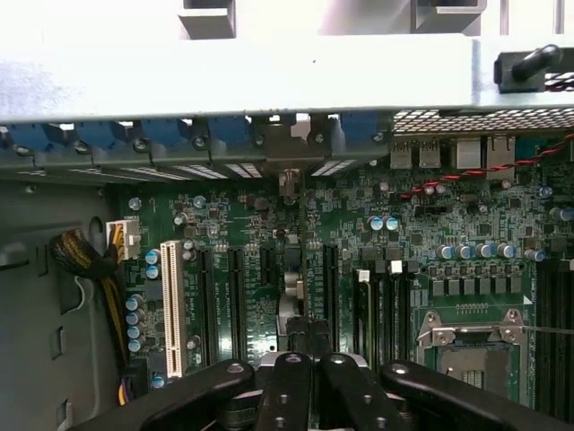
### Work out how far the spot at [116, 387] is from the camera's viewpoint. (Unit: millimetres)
Somewhere near 230 millimetres.

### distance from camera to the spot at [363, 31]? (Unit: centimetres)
That's 24.3 centimetres.

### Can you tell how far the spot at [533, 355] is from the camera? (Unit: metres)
That's 0.240 metres.

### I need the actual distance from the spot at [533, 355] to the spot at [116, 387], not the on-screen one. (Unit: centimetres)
Best guess: 28.2 centimetres.

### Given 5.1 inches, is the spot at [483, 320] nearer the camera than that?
no

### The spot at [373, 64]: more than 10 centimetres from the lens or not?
no

